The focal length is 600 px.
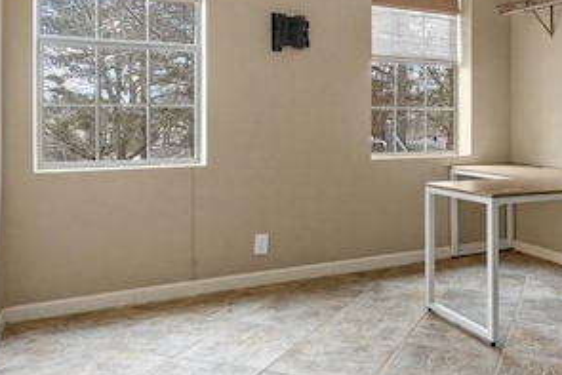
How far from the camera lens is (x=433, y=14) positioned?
14.6 feet

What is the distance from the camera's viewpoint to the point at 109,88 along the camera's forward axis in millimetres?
3750

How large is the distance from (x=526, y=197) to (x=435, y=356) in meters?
0.90

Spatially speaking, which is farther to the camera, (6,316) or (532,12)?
(532,12)

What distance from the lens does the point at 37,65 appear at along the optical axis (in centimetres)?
360

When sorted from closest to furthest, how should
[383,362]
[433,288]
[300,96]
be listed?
[383,362] → [433,288] → [300,96]

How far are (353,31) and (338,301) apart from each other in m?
1.85

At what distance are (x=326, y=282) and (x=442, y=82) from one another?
5.99 feet

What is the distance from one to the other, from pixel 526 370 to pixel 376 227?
190cm

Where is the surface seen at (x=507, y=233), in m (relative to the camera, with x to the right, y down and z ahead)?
(1.86, 0.38, 4.73)

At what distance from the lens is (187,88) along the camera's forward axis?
391 centimetres

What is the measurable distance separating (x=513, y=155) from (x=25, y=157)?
3.41 metres

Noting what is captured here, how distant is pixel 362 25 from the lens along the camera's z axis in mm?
4163

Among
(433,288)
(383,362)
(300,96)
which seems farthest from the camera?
(300,96)

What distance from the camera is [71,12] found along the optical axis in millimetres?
3644

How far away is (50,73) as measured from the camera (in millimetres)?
3660

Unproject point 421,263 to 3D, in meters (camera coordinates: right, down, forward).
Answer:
(1.06, 0.57, 4.43)

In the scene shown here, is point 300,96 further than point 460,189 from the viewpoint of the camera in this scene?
Yes

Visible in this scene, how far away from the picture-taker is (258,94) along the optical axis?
3951mm

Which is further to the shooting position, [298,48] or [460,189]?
[298,48]

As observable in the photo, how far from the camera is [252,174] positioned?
4.01m

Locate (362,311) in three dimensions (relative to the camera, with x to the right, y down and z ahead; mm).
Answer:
(481, 693, 3467)

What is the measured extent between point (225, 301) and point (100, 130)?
125 centimetres
